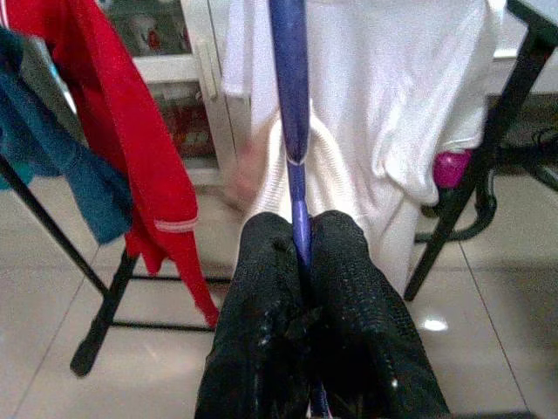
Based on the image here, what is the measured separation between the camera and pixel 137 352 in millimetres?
810

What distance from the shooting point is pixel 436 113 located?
32.2cm

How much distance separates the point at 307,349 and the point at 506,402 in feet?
2.807

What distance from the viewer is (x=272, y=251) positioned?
75 millimetres

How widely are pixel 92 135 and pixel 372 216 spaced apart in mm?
392

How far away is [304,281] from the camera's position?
74 mm

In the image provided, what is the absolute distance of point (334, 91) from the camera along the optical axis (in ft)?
1.339

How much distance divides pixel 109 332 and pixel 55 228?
308 millimetres

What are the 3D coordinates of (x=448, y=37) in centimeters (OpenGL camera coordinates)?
(13.6, 13.7, -28.4)

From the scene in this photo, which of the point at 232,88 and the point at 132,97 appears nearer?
the point at 132,97

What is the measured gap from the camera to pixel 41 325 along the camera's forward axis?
0.882m

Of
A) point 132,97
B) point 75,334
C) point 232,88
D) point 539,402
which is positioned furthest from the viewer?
point 75,334

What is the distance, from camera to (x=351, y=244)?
7.3 centimetres

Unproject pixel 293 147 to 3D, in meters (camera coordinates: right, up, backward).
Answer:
(0.003, 0.014, -0.089)

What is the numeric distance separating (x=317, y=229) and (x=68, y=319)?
1.020 metres

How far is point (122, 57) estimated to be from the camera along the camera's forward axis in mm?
304

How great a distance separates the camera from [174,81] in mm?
927

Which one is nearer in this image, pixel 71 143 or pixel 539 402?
pixel 71 143

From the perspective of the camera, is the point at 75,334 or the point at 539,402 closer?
the point at 539,402

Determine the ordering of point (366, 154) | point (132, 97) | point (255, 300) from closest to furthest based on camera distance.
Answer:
point (255, 300)
point (132, 97)
point (366, 154)

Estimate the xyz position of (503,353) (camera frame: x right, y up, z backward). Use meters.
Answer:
(0.483, -0.325, -0.757)

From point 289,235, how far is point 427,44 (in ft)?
0.947

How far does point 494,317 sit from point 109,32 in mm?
918
